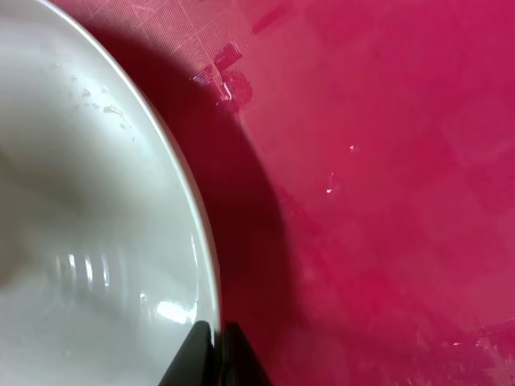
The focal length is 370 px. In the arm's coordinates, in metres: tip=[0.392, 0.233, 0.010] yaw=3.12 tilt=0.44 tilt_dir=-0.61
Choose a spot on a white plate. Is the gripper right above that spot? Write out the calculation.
White plate: at (56, 248)
Going straight down, the gripper lands at: (235, 310)
Gap right in the image ~ -0.066 m
Gap up in the image ~ 0.012 m
Image right, in the arm's axes = (cos(yaw), sin(yaw)) = (cos(3.12), sin(3.12)) = (-1.000, 0.022)
Image up, in the arm's axes = (-sin(yaw), cos(yaw)) = (-0.022, -1.000)
Move = gap right * image right + gap up * image up = -0.066 * (-1.000, 0.022) + 0.012 * (-0.022, -1.000) = (0.066, -0.013) m
Target = tip + move = (0.392, 0.233) + (0.066, -0.013) = (0.458, 0.220) m
Distance to move = sqrt(0.066**2 + (-0.013)**2) = 0.067 m
Lined up (within 0.02 m)? 0.067 >= 0.02, so no
